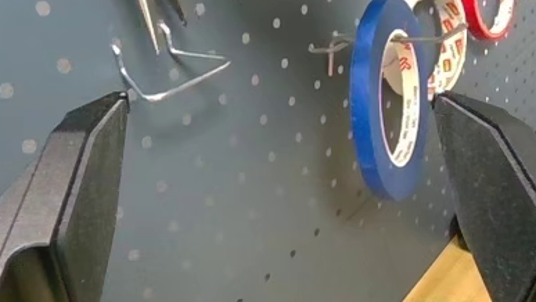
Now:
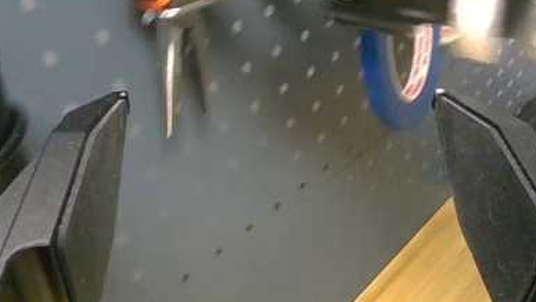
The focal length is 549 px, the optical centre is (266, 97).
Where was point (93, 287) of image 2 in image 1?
on the gripper
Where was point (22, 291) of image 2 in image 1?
on the gripper
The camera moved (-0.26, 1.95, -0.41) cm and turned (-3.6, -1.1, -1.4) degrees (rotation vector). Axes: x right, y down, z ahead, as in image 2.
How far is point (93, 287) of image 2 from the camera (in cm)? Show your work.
Match in image 1: it moves with the camera, so can't triangulate
Depth by eye: about 9.5 cm
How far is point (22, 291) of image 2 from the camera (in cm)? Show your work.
Match in image 1: it moves with the camera, so can't triangulate
Depth by eye: about 7.8 cm
